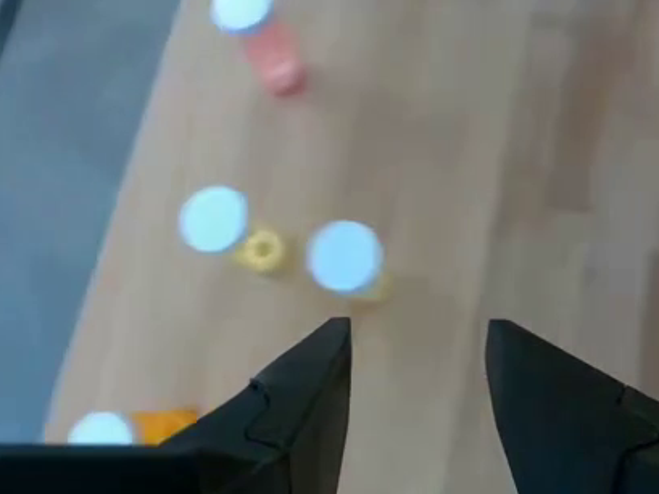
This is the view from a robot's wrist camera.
Query: Which is closer to the camera if you compare point 585,488 and point 232,367?
Result: point 585,488
Query: Find the depth of point 215,333. Report lengths in cm.
Result: 25.4
Query: how far is point 434,401 from point 585,488 in real life
Report lengths in cm.
Result: 16.4
Query: What's the depth to point 13,308? Report lengths in cm.
Result: 135.8
